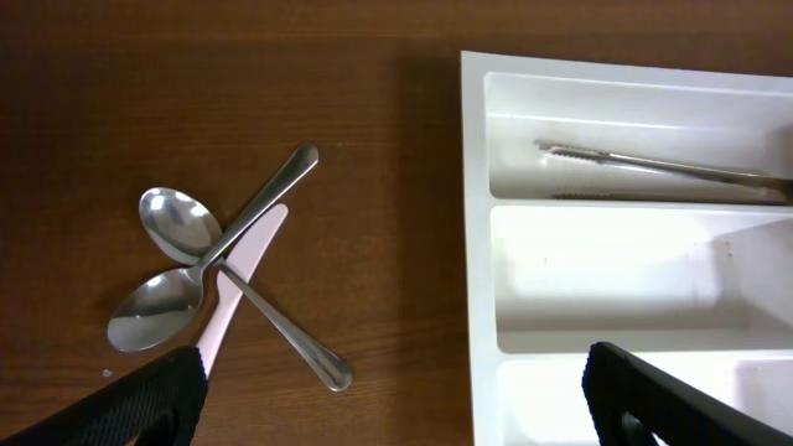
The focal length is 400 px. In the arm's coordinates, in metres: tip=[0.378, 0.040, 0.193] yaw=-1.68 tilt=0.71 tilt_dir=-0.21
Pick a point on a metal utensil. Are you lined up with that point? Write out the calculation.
Metal utensil: at (161, 305)
Spot straight below the gripper: (369, 339)
Offset right in the image: about -0.141 m
Offset up in the image: about 0.021 m
Image right, in the arm's axes = (cos(yaw), sin(yaw)) = (cos(-1.68), sin(-1.68)) = (-0.109, -0.994)
Image up, in the arm's axes = (-sin(yaw), cos(yaw)) = (0.994, -0.109)
Move = offset right * image right + offset up * image up = -0.141 * (-0.109, -0.994) + 0.021 * (0.994, -0.109) = (0.036, 0.138) m
Target = tip + move = (0.378, 0.040) + (0.036, 0.138) = (0.414, 0.178) m
Length of the move = sqrt(0.036^2 + 0.138^2) = 0.143 m
Lined up (within 0.02 m)? 0.143 >= 0.02, so no
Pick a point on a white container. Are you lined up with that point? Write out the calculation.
White container: at (659, 278)
Spot straight below the gripper: (369, 339)
Offset right in the image: about 0.235 m
Offset up in the image: about 0.049 m
Image right, in the arm's axes = (cos(yaw), sin(yaw)) = (cos(-1.68), sin(-1.68)) = (-0.109, -0.994)
Image up, in the arm's axes = (-sin(yaw), cos(yaw)) = (0.994, -0.109)
Move = offset right * image right + offset up * image up = 0.235 * (-0.109, -0.994) + 0.049 * (0.994, -0.109) = (0.023, -0.239) m
Target = tip + move = (0.378, 0.040) + (0.023, -0.239) = (0.401, -0.199) m
Length of the move = sqrt(0.023^2 + (-0.239)^2) = 0.240 m
Lined up (within 0.02 m)? 0.240 >= 0.02, so no
